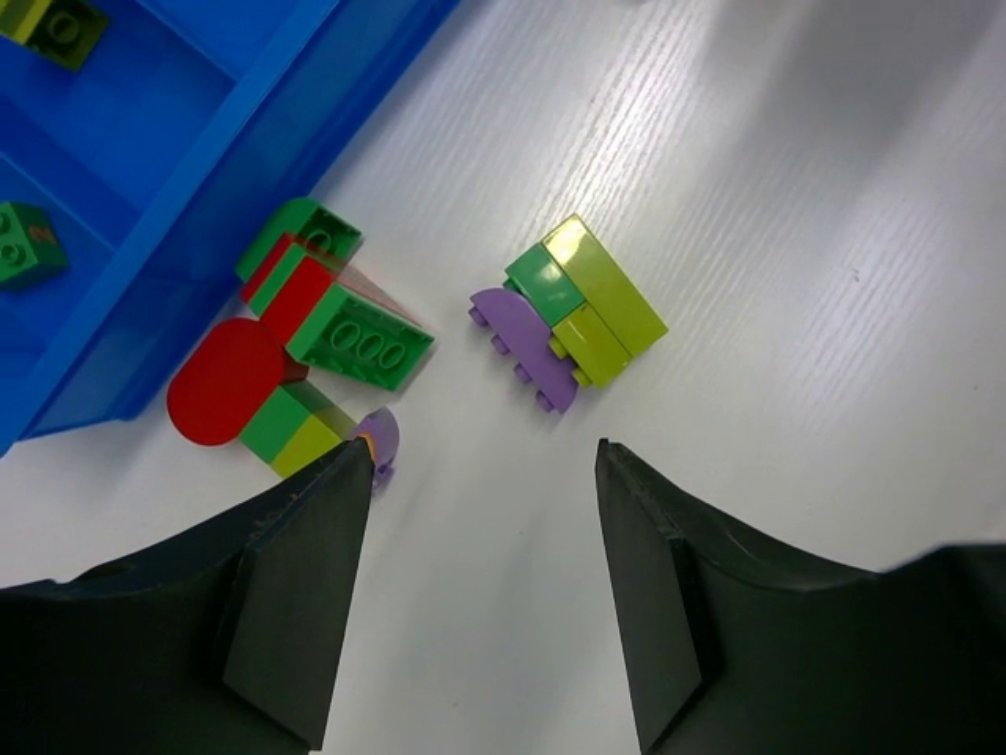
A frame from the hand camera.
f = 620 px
- Quick check: is the yellow-green brick near (574,247) more than 34 mm wide?
= nope
- If the robot picked up the yellow-green brick near (574,247), would it need to carry it left or right to reach the small green studded brick near (33,255)?
= left
